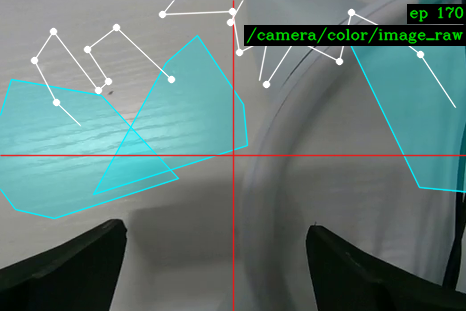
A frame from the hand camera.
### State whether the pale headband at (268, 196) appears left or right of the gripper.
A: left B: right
B: right

